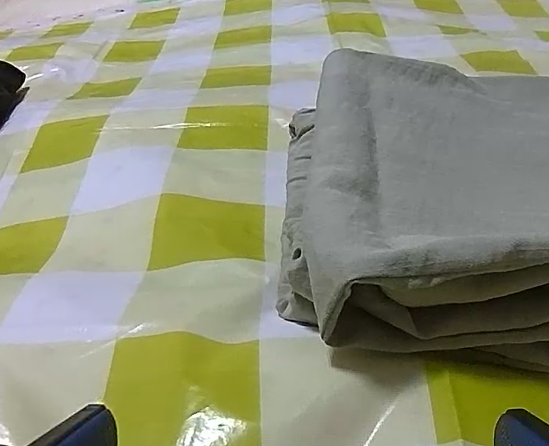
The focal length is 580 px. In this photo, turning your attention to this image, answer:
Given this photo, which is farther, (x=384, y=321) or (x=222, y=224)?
(x=222, y=224)

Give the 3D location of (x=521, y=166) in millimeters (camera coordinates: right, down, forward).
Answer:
(121, -30, 269)

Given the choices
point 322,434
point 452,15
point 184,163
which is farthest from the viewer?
point 452,15

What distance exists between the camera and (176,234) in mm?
281

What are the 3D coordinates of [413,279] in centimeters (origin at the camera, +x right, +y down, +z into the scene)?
(4.2, 1.7, 17.3)

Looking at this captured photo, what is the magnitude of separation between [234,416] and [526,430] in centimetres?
9.4

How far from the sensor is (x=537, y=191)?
25.3 cm

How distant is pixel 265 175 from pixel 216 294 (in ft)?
0.349

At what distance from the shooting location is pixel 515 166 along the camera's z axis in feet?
0.877

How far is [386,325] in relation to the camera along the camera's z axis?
0.191 m

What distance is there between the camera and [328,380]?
0.187 m

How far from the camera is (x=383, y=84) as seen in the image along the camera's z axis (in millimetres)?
309

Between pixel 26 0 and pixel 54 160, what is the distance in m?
0.679

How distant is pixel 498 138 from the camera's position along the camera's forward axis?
0.288m

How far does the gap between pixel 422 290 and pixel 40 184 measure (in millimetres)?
262

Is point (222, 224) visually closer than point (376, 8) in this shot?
Yes

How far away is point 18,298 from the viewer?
0.802 feet

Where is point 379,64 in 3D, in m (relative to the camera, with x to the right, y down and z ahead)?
(0.059, -0.091, 0.321)

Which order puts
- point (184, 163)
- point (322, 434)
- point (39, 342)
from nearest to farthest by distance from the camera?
1. point (322, 434)
2. point (39, 342)
3. point (184, 163)

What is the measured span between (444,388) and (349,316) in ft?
0.132

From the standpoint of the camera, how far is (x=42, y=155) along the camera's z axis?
37.4 cm

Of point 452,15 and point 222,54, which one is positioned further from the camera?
point 452,15

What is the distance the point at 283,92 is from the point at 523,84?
175mm
